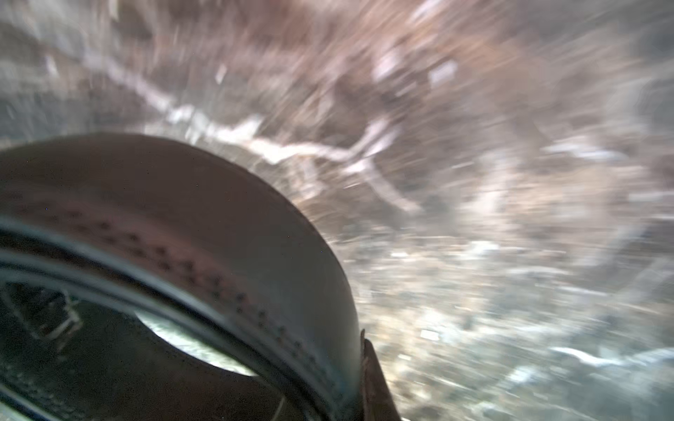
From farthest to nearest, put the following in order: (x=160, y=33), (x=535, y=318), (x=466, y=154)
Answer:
(x=535, y=318), (x=466, y=154), (x=160, y=33)

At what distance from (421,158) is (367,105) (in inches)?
1.67

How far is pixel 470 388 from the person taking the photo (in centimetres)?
19.4

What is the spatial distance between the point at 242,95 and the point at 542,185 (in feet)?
0.621

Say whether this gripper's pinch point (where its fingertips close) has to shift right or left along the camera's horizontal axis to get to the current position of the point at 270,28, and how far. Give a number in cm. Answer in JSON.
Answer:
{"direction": "left", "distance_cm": 3.1}

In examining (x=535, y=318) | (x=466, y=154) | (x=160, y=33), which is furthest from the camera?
(x=535, y=318)

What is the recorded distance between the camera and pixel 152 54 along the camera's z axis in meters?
0.109

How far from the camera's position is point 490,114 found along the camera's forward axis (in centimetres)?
13.7

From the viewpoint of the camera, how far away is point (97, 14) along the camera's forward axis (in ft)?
0.338

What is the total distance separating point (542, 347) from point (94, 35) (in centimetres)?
33.8

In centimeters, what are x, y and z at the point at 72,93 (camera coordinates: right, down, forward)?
(-12.1, -5.2, 10.9)

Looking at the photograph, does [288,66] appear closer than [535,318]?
Yes

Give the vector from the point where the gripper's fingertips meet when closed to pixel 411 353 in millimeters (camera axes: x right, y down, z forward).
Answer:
(57, 45, 81)

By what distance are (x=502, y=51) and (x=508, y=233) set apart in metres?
0.104

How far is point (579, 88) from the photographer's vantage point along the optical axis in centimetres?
14.0

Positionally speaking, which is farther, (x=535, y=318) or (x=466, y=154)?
(x=535, y=318)

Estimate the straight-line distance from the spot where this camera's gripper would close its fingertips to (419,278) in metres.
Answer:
0.087

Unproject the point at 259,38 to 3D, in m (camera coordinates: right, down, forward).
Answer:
(-0.036, -0.079, 0.113)

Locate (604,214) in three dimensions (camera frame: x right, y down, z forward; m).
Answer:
(0.191, -0.001, 0.166)

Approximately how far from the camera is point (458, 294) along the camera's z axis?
16.7 cm

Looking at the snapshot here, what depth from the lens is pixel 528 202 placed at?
0.156m

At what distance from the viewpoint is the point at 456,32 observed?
0.405 feet

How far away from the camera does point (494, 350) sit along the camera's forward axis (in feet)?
0.610

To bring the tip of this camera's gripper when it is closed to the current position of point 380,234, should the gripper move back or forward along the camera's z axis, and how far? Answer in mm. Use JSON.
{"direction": "forward", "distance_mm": 53}

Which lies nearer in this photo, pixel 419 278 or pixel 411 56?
pixel 411 56

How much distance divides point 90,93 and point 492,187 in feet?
0.723

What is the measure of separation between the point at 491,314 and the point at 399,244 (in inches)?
3.73
